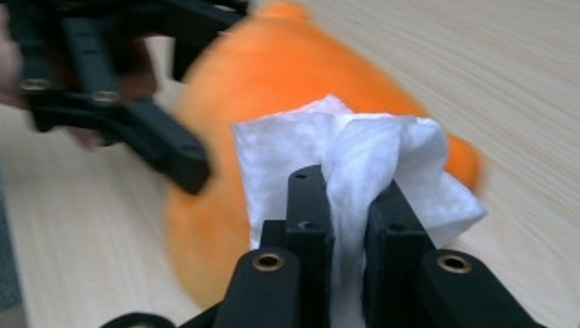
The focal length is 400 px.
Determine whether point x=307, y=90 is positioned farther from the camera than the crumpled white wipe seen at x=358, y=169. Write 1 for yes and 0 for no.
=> 1
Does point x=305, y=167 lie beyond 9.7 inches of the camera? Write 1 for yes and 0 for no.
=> 0
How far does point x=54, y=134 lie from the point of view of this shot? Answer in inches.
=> around 13 inches
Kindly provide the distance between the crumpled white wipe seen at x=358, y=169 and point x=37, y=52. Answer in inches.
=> around 5 inches
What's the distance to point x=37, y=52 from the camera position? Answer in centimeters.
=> around 15 centimeters
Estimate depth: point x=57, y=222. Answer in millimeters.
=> around 269 millimeters
